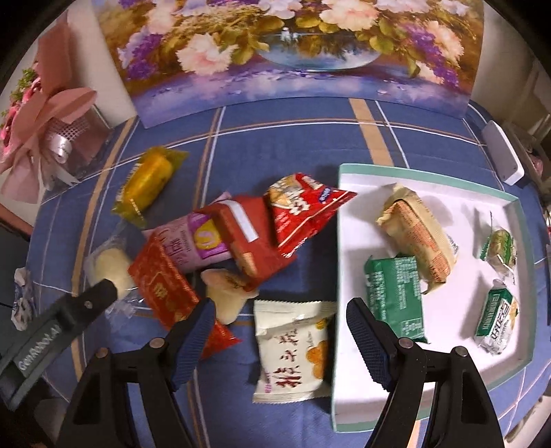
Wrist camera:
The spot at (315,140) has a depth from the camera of 9.1 inches.
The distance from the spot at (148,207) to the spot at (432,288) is 12.3 inches.
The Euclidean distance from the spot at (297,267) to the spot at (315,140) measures 6.0 inches.
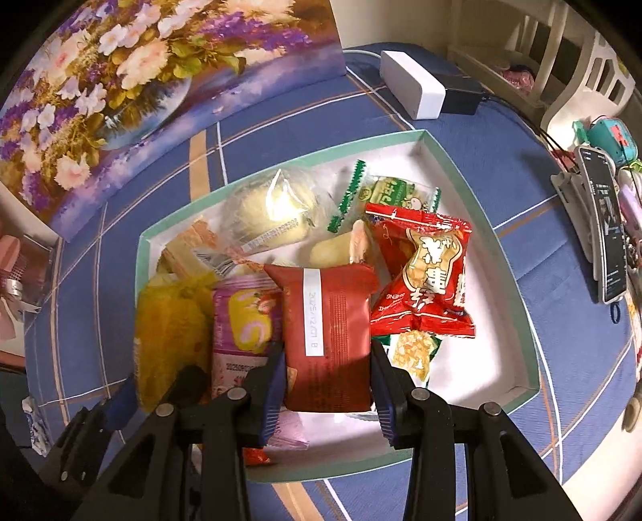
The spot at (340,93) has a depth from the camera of 9.6 inches.
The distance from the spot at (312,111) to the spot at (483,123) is 8.2 inches.
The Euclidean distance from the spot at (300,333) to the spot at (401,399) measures 2.1 inches.
